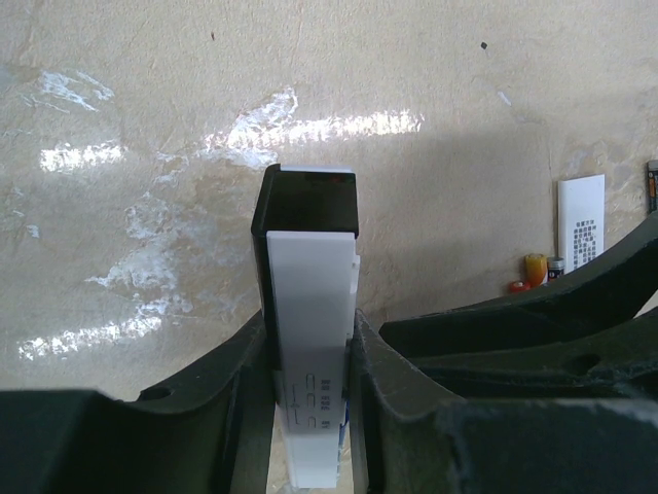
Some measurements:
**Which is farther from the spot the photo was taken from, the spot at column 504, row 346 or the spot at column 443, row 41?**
spot at column 443, row 41

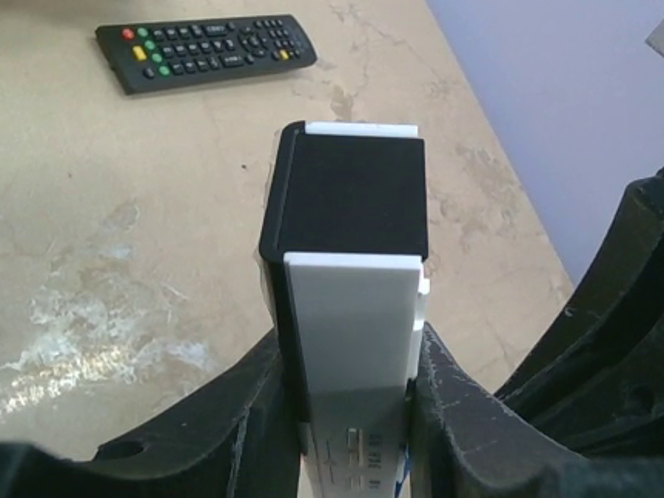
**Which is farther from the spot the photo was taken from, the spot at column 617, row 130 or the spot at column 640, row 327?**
spot at column 617, row 130

